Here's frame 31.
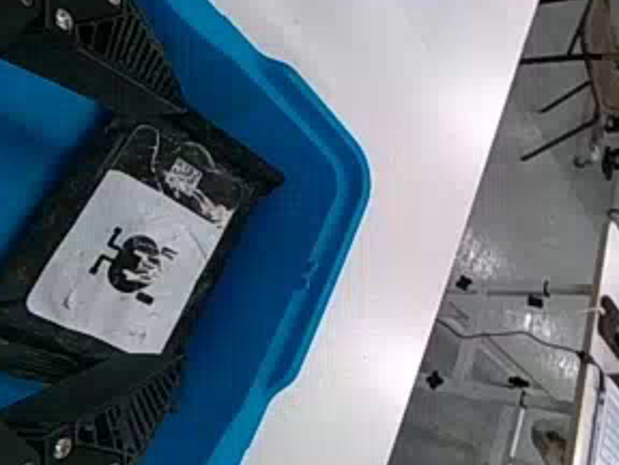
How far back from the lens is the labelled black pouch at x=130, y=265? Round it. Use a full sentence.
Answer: The labelled black pouch at x=130, y=265 appears at a camera distance of 20 cm.
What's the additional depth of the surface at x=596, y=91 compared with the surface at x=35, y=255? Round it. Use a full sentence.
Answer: Taking the surface at x=35, y=255 as the reference, the surface at x=596, y=91 is farther away by 149 cm.
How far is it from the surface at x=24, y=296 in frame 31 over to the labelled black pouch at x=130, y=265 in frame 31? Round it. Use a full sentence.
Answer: A string stretched from the surface at x=24, y=296 in frame 31 to the labelled black pouch at x=130, y=265 in frame 31 would measure 4 cm.
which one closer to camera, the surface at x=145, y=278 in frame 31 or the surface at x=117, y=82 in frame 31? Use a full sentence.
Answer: From the camera's viewpoint, the closer of the surface at x=145, y=278 in frame 31 and the surface at x=117, y=82 in frame 31 is the surface at x=117, y=82 in frame 31.
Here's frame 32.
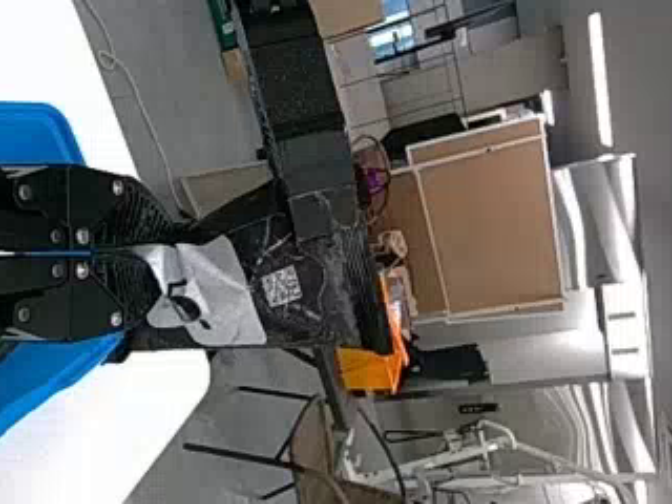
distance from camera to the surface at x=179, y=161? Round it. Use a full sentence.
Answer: Seen from the camera, the surface at x=179, y=161 lies at a depth of 220 cm.
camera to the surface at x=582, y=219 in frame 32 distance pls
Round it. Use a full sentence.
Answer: The range from the camera to the surface at x=582, y=219 in frame 32 is 399 cm.
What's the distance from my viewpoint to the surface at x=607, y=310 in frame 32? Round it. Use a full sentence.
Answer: The range from the camera to the surface at x=607, y=310 in frame 32 is 415 cm.
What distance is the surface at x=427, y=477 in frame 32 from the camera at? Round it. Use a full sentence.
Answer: Looking through the camera, the surface at x=427, y=477 in frame 32 is about 348 cm away.
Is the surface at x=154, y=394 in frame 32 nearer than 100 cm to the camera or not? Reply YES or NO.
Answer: YES
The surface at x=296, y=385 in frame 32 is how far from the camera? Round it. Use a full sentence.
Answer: The depth at the surface at x=296, y=385 in frame 32 is 291 cm.
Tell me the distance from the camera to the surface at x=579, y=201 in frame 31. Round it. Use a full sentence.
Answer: Judging by eye, the surface at x=579, y=201 in frame 31 is 261 cm from the camera.
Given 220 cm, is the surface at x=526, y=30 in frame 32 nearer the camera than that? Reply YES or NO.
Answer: NO
